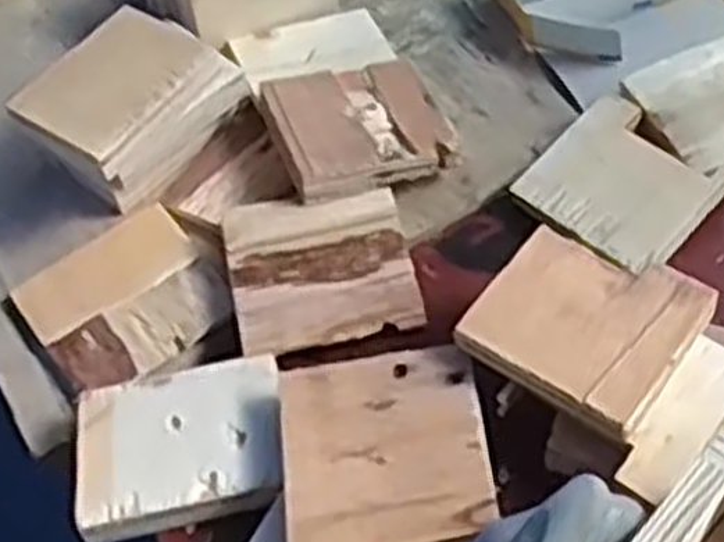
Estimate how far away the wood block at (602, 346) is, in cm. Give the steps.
Endpoints: (503, 269), (673, 373)
Physical size ≈ 9.1 cm
Size in the image = sqrt((673 - 503)^2 + (373 - 269)^2) = 199 px
Focal length ≈ 1100 px
Distance from the camera = focal length * physical size / size in the image = 1100 * 9.1 / 199 = 50.3 cm
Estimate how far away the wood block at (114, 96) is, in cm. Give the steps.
Endpoints: (199, 39), (71, 172)
Physical size ≈ 10.3 cm
Size in the image = sqrt((199 - 71)^2 + (172 - 39)^2) = 185 px
Distance from the camera = focal length * physical size / size in the image = 1100 * 10.3 / 185 = 61.2 cm
